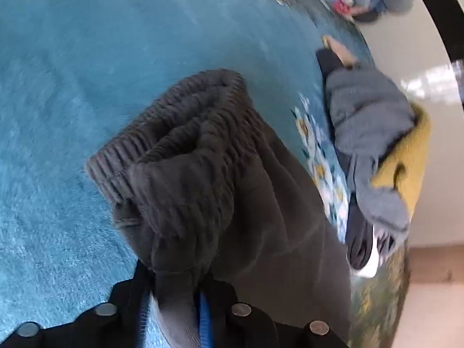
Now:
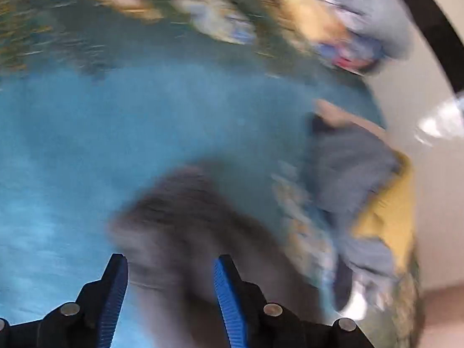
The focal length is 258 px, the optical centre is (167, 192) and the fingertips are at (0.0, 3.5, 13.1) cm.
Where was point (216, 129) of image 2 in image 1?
[221, 42]
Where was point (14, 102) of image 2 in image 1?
out of view
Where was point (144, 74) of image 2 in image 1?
out of view
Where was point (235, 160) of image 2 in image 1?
[249, 80]
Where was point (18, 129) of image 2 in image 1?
out of view
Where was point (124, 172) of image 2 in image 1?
[108, 85]
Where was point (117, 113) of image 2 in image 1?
[98, 10]
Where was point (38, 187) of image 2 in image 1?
out of view
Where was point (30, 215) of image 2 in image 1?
out of view
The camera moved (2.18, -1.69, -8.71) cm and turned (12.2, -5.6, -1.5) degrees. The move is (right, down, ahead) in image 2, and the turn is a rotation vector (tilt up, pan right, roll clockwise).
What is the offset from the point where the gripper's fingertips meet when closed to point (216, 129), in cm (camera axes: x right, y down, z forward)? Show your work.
In image 1: (221, 42)
Lens distortion: too large to triangulate
Depth: about 33.7 cm
Right of the camera: about 6.6 cm
Down from the camera: about -8.5 cm
From the fingertips = (right, down, depth) - fingertips = (6.6, -8.5, 33.7) - (0.0, 3.5, 13.1) = (6.6, -12.0, 20.6) cm
Would the fingertips close on that exact spot? no
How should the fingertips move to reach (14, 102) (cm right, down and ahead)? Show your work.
In image 1: out of view, so can't triangulate
Depth: about 21.8 cm
Right of the camera: about -15.5 cm
Down from the camera: about -9.2 cm
From the fingertips = (right, down, depth) - fingertips = (-15.5, -9.2, 21.8) - (0.0, 3.5, 13.1) = (-15.5, -12.7, 8.7) cm
Would the fingertips close on that exact spot? no
